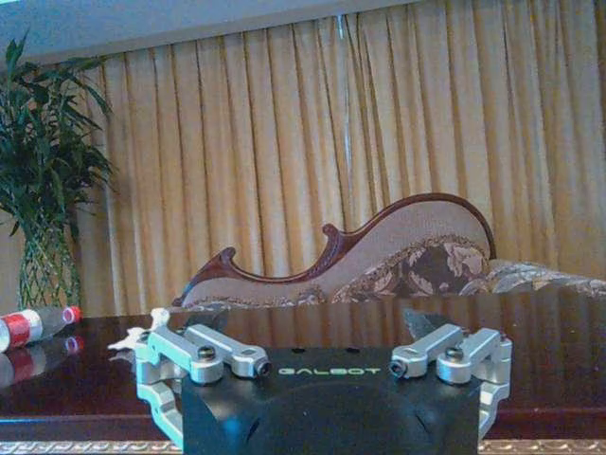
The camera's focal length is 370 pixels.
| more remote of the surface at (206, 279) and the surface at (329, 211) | The surface at (329, 211). |
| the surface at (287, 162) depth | 2.48 m. |
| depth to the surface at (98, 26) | 2.17 m. |
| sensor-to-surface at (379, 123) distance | 2.42 m. |
